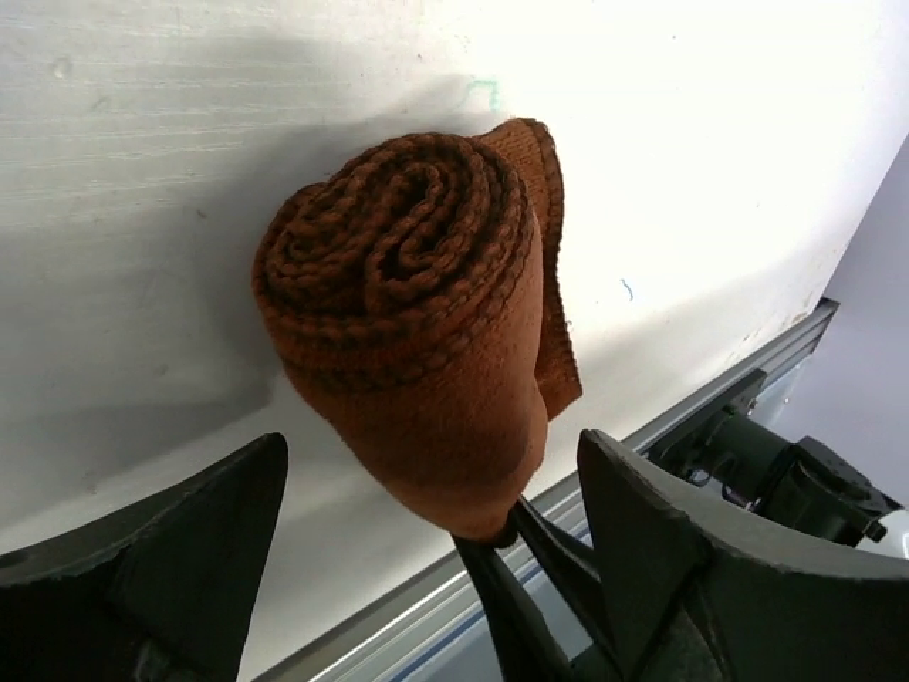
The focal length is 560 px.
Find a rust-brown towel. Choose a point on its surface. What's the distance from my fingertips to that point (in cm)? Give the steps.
Where the fingertips would meet: pixel (433, 437), depth: about 14.8 cm
Rust-brown towel: pixel (405, 284), depth: about 10.1 cm
Ahead = object depth - fingertip depth = 10.1 - 14.8 = -4.7 cm
Right of the fingertips: about -0.2 cm
Down from the fingertips: about -3.5 cm
Straight-line distance = sqrt(ahead^2 + right^2 + down^2) = sqrt((-4.7)^2 + (-0.2)^2 + (-3.5)^2) = 5.9 cm
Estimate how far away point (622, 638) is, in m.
0.112
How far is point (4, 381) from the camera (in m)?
0.113
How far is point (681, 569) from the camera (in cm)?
8.3
